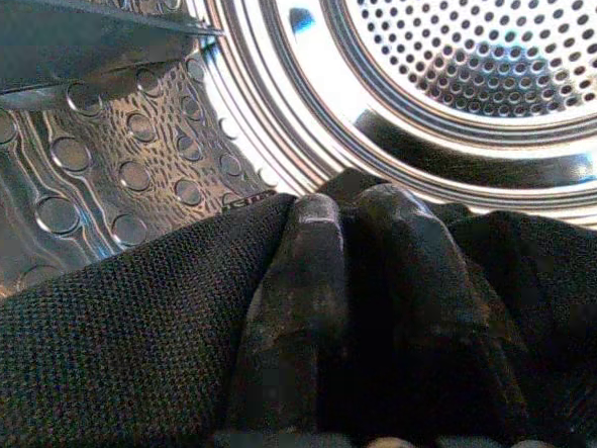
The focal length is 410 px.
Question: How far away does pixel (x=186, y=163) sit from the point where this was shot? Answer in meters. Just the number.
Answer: 0.359

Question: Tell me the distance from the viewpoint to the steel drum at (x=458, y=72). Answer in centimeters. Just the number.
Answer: 40.7

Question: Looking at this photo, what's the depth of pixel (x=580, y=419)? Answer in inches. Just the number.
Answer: 2.4

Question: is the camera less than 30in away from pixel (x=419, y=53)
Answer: yep

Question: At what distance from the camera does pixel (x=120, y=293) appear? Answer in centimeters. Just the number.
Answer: 6.7

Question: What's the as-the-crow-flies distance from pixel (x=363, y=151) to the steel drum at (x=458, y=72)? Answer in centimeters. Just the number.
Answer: 12.1

